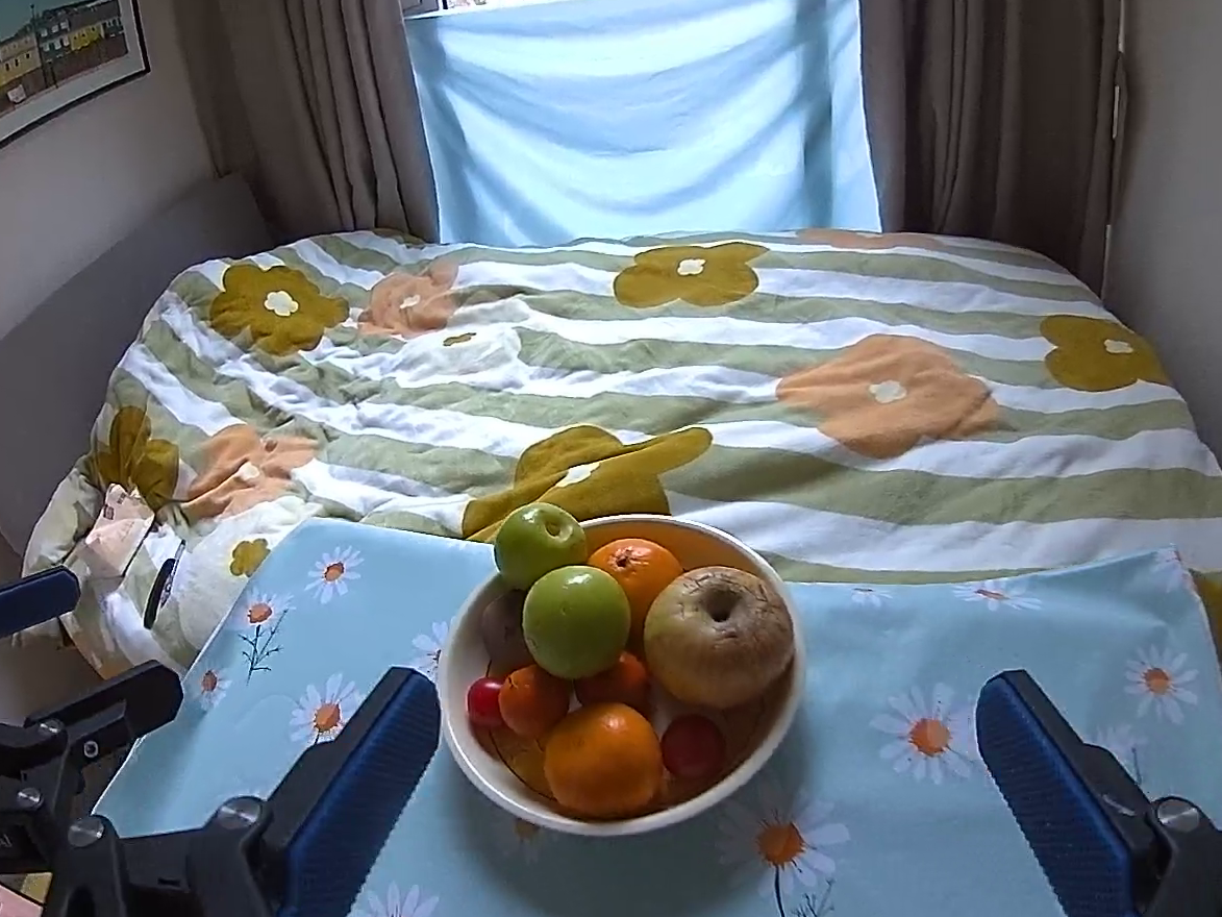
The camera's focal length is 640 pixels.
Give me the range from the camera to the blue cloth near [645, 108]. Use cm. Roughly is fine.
130 centimeters
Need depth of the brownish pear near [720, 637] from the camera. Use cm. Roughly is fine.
28 centimeters
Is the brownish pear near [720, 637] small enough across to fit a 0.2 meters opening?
yep
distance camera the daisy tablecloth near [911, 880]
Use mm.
250 millimeters
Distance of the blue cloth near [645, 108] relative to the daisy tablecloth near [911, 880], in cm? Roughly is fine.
153 centimeters
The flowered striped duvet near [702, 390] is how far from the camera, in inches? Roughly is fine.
34 inches
